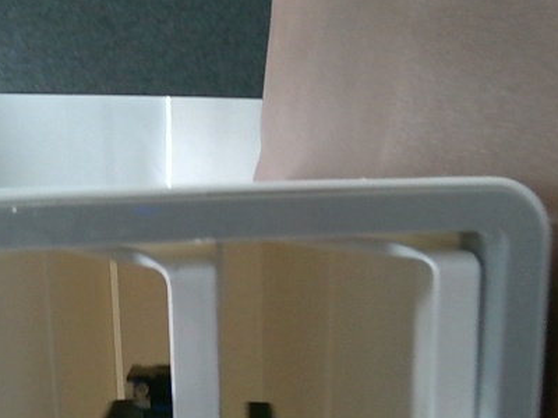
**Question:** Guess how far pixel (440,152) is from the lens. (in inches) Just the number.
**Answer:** 8.3

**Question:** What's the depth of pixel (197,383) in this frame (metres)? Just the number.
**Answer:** 0.132

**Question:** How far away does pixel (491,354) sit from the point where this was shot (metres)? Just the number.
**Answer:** 0.141

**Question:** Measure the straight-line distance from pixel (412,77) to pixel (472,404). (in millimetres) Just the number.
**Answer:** 141

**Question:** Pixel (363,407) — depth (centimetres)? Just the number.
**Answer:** 21.4

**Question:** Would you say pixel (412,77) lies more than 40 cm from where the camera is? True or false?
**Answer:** False

